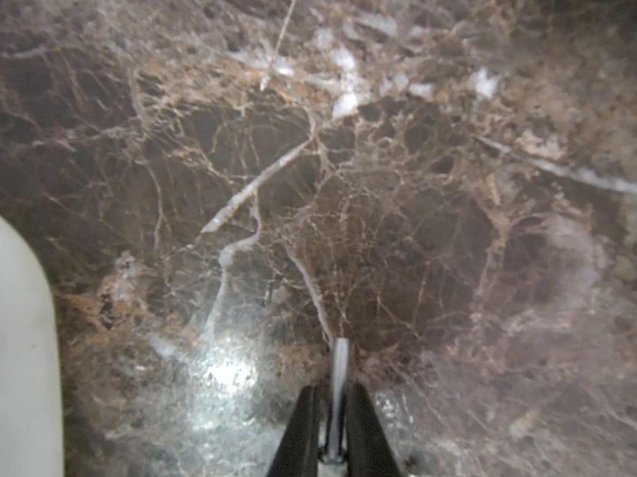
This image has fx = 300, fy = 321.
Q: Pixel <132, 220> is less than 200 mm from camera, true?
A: Yes.
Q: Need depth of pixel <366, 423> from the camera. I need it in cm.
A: Around 7.6 cm.
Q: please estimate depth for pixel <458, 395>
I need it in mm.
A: Around 103 mm.
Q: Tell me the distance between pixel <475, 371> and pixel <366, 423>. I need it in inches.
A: Around 1.9 in.
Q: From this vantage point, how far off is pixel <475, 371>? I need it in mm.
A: Around 101 mm.
